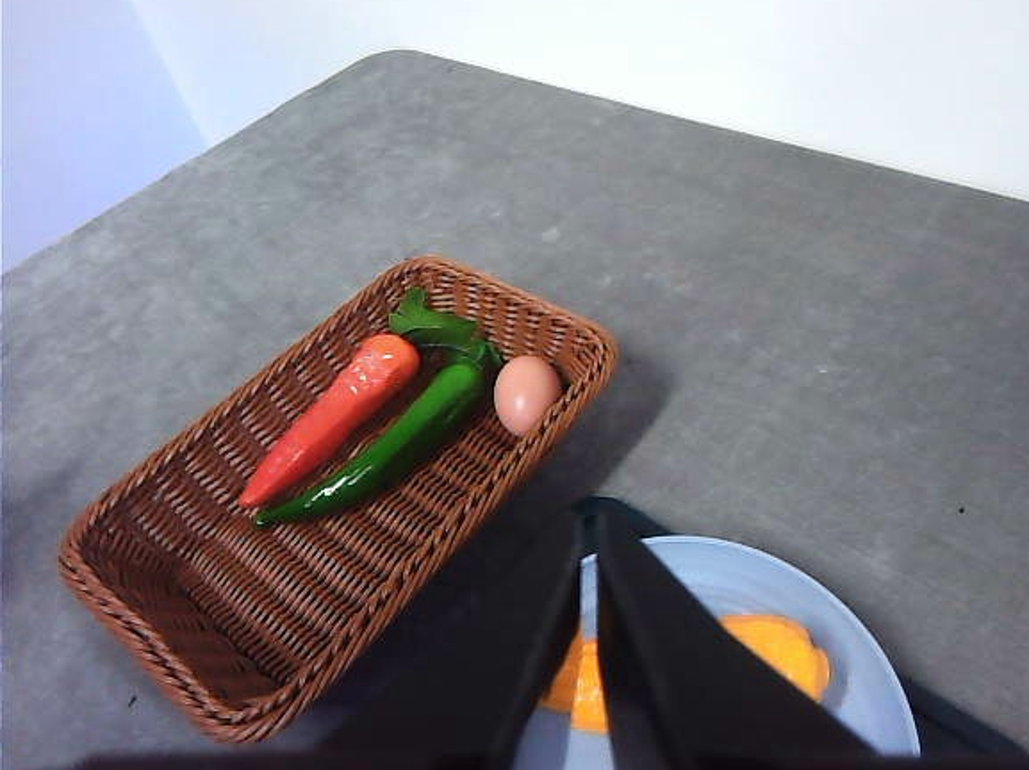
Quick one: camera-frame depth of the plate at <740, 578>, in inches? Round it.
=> roughly 16 inches
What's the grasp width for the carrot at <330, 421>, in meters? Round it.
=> roughly 0.03 meters
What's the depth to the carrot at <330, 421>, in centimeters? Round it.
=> roughly 50 centimeters
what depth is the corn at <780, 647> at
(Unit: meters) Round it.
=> roughly 0.36 meters
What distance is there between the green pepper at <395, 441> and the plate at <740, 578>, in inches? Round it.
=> roughly 8 inches
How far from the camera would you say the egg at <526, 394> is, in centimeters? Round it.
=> roughly 48 centimeters
